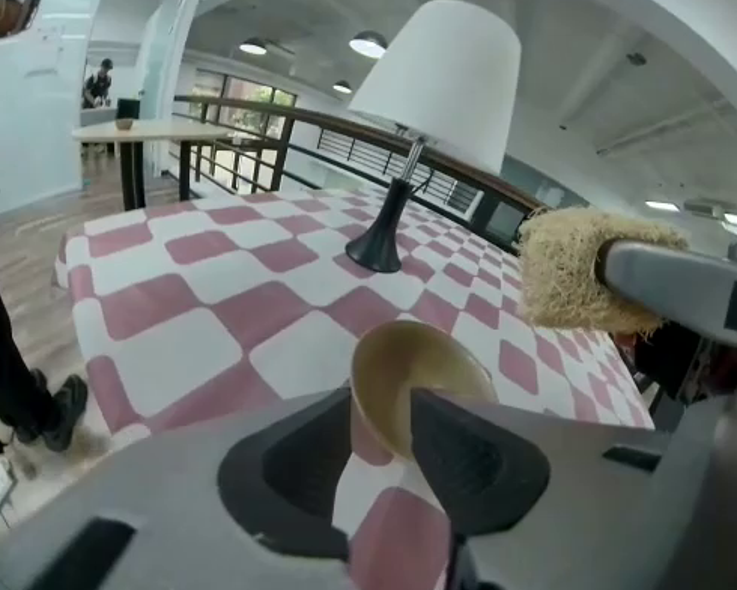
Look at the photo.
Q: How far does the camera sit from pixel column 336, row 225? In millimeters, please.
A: 425 millimeters
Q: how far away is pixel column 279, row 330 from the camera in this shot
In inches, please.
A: 7.9 inches
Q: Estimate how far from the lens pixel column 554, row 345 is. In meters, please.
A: 0.353 meters
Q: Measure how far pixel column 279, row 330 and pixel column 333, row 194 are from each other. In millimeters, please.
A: 486 millimeters
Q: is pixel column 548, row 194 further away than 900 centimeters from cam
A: no
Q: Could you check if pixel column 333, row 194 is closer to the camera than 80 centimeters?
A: yes
